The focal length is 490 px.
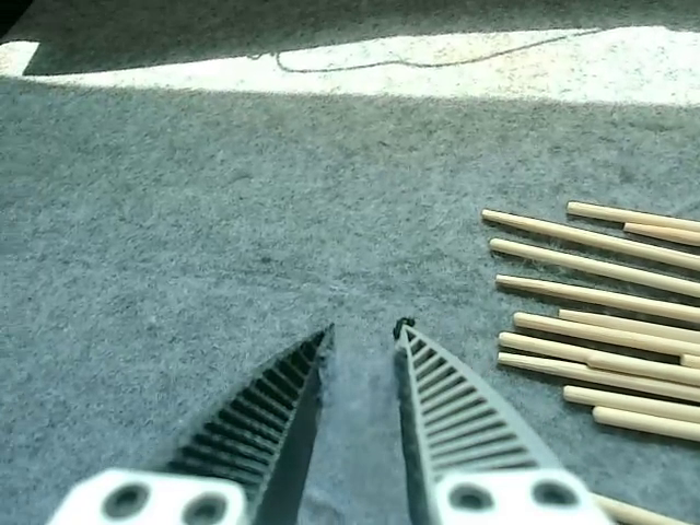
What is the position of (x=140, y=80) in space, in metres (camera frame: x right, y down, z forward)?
(-0.156, -0.136, 0.370)

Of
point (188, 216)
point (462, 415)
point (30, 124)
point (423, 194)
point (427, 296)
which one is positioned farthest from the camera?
point (30, 124)

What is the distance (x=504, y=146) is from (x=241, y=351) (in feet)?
0.553

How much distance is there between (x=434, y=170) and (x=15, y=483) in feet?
0.789

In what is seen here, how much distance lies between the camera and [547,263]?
214 mm

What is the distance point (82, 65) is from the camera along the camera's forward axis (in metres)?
0.400

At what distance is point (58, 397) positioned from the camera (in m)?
0.229

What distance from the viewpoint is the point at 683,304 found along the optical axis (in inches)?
7.61

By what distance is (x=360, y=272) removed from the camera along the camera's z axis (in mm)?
233

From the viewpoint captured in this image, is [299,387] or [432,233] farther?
[432,233]

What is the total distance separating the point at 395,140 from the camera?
0.278 metres

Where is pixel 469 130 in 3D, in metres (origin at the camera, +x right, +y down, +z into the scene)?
(0.066, -0.072, 0.270)

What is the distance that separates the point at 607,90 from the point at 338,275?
17.7cm

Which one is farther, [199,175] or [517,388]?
[199,175]

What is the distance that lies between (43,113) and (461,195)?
1.058ft

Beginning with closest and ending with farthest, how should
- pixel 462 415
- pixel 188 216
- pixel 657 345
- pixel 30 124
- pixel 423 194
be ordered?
pixel 462 415 < pixel 657 345 < pixel 423 194 < pixel 188 216 < pixel 30 124

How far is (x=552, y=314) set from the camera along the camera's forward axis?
0.664ft

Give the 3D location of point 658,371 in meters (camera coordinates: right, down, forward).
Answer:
(0.110, 0.039, 0.176)

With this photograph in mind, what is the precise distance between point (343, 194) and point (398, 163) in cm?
3.5

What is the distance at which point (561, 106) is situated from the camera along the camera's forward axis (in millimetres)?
266

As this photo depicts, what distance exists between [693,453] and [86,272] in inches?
11.26

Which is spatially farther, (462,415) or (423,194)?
(423,194)

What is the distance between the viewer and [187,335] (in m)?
0.234
